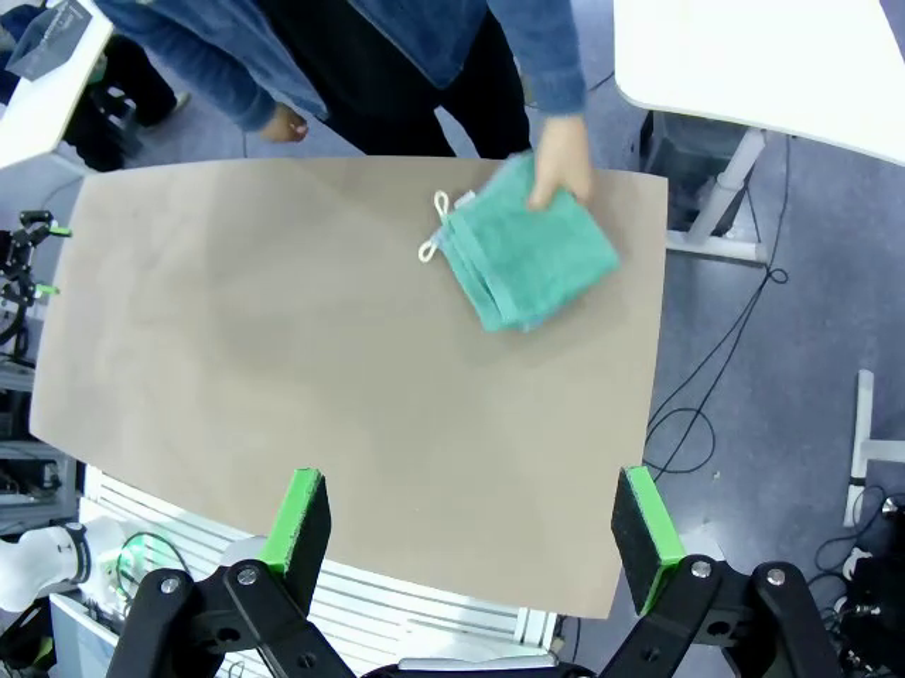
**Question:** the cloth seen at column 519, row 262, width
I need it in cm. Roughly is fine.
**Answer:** about 18 centimeters

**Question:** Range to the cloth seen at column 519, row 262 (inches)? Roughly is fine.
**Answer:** about 24 inches

